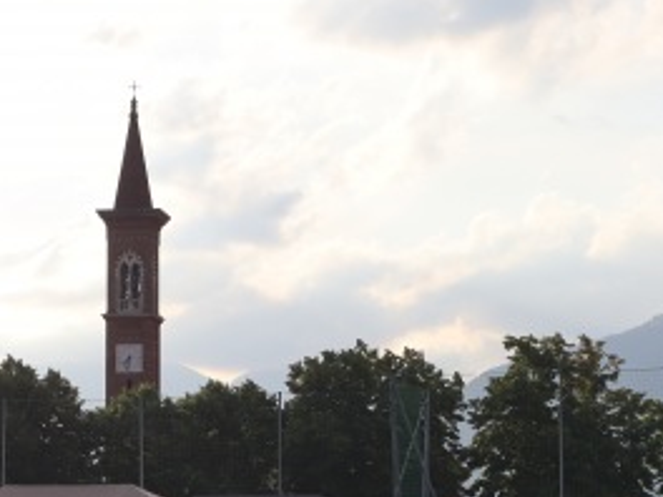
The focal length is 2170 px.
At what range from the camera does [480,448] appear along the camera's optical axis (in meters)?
75.8

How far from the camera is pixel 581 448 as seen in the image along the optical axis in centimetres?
7518

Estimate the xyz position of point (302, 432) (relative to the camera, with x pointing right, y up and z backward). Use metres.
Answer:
(-1.06, -6.80, -79.65)

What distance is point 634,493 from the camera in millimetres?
74993

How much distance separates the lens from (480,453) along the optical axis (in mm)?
75767

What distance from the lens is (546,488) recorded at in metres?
74.7

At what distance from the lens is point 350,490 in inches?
3098

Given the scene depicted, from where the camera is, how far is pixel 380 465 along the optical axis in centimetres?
7908

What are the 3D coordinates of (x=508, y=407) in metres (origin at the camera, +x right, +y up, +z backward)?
(6.24, -5.62, -76.25)

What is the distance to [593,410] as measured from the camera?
249 feet

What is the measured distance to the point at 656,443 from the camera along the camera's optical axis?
7473 cm
